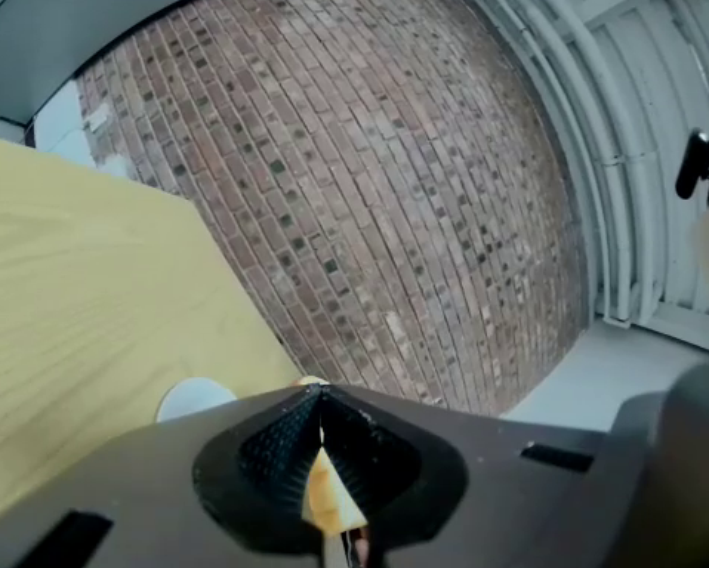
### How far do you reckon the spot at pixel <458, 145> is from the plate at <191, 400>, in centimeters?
Best guess: 112.3 centimeters.

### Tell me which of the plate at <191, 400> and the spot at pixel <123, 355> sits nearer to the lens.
The closer one is the spot at pixel <123, 355>.

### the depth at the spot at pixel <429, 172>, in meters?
The spot at pixel <429, 172> sits about 0.807 meters away.

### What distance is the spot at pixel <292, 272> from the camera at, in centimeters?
I'd estimate 74.5 centimeters.

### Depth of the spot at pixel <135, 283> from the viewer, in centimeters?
Roughly 17.6 centimeters.

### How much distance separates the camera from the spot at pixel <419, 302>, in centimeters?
I'd estimate 89.5 centimeters.

